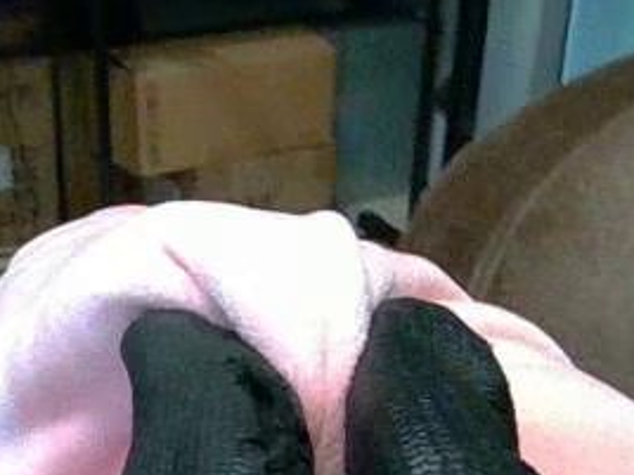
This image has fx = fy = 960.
Give me the range from the camera to the surface at column 233, row 230. In centimeters, please. Roughly is fine. Tell me briefly.
The distance from the camera to the surface at column 233, row 230 is 10 cm.
Give me the range from the camera to the surface at column 145, row 239. In centimeters, please. Roughly is fine. Tell me briefly.
The distance from the camera to the surface at column 145, row 239 is 10 cm.
Give me the range from the camera to the surface at column 263, row 268. In centimeters, please. Roughly is fine. Tell me briefly.
The distance from the camera to the surface at column 263, row 268 is 10 cm.
Give me the range from the camera to the surface at column 464, row 216. In centimeters, please. Roughly is fine. Tell me briefly.
The distance from the camera to the surface at column 464, row 216 is 57 cm.
Give me the range from the camera to the surface at column 131, row 320. In centimeters, please. Roughly is fine. Tell me briefly.
The distance from the camera to the surface at column 131, row 320 is 10 cm.
Give me the range from the camera to the surface at column 488, row 237. In centimeters, please. Roughly is fine. Tell me briefly.
The distance from the camera to the surface at column 488, row 237 is 56 cm.
How far into the scene is the surface at column 379, row 306, counting from the camera (centimeters)? Roughly is fine. Tell me briefly.
Looking through the camera, the surface at column 379, row 306 is about 10 cm away.
